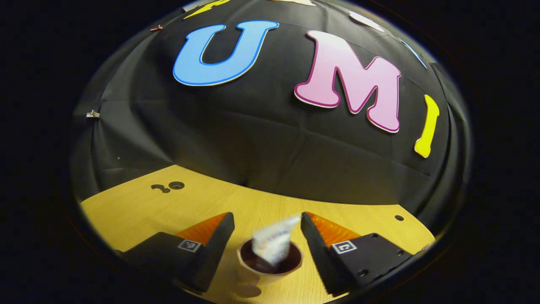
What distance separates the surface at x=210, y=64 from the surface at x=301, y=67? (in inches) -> Roughly 9.4 inches
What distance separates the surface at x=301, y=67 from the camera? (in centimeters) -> Roughly 25.7 centimeters
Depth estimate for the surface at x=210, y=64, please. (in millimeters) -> Roughly 261 millimeters
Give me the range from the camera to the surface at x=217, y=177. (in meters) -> Roughly 0.446 meters
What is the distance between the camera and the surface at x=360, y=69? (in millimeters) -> Roughly 230 millimeters
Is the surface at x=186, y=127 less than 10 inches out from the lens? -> No
